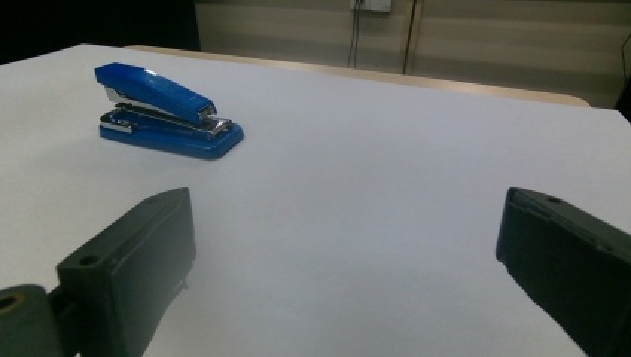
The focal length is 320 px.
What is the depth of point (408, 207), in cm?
21.5
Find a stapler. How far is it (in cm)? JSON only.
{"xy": [162, 118], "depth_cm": 27.7}
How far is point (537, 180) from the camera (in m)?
0.236
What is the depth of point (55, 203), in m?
0.223
